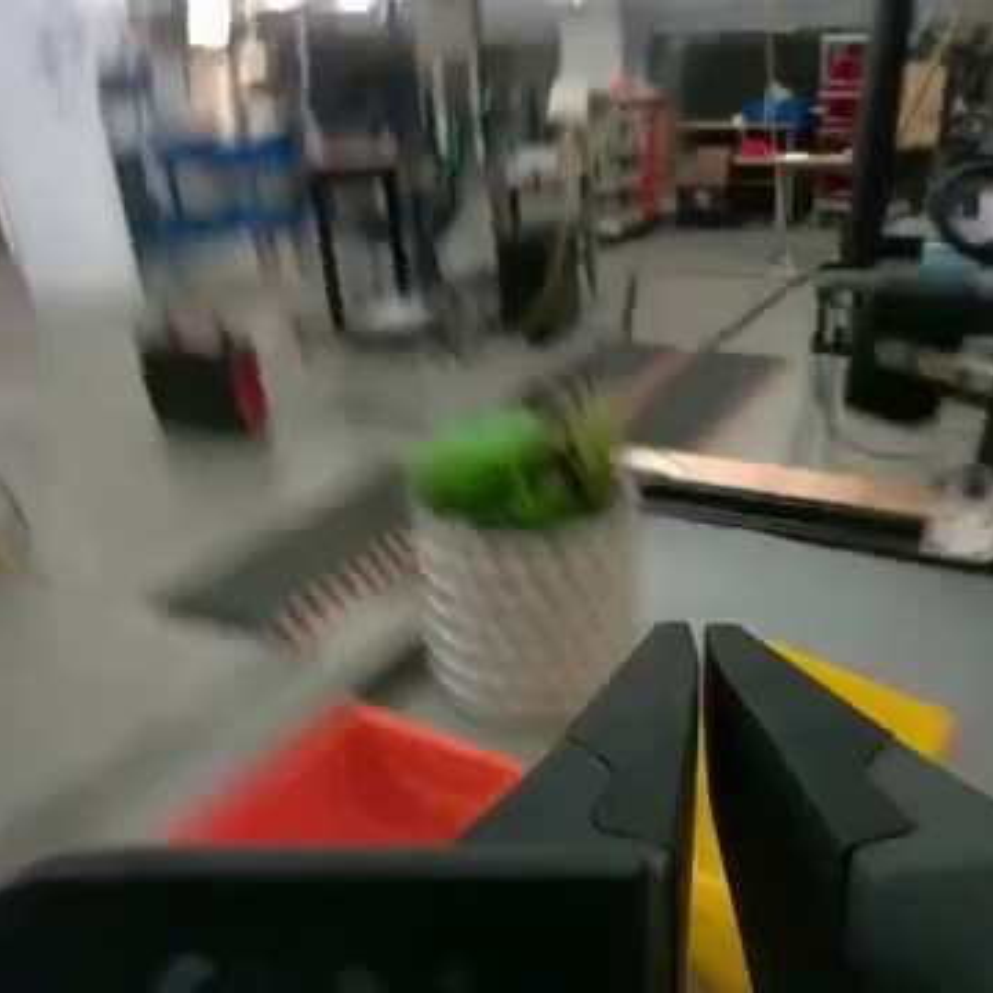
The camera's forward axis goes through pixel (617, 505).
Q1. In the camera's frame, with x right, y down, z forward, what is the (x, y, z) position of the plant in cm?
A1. (-5.7, -1.9, 49.8)

